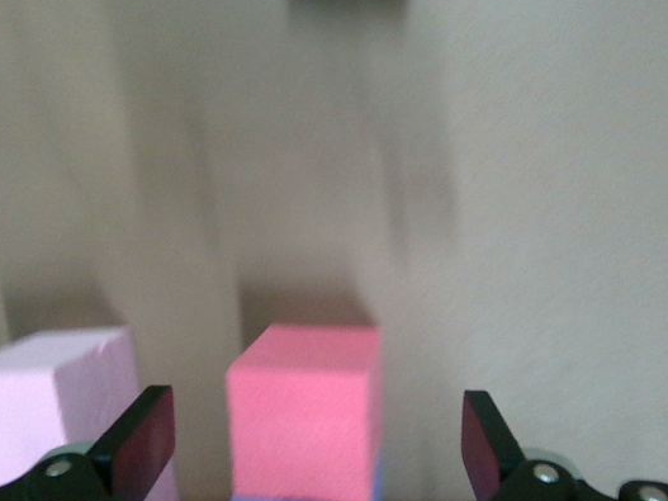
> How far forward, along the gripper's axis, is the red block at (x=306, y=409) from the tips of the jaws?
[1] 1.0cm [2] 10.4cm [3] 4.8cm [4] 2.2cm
4
